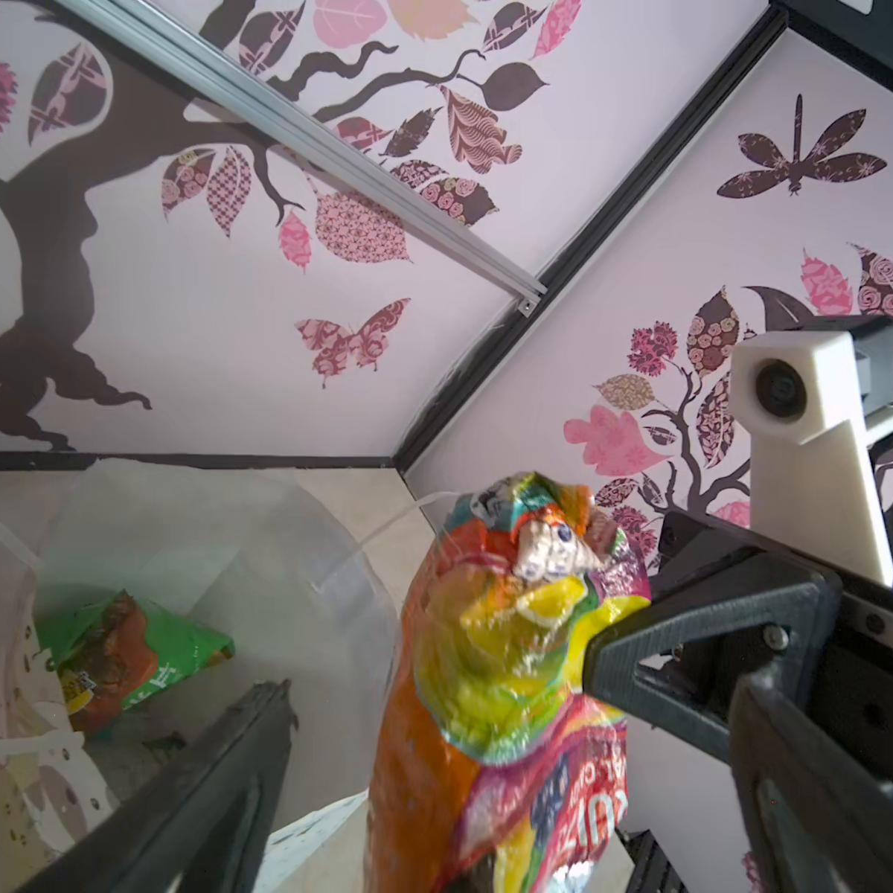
the green packet near column 126, row 649 horizontal side vs hand:
Left
forward gap from the jaw tips along the tool axis to the green packet near column 126, row 649:
0.156 m
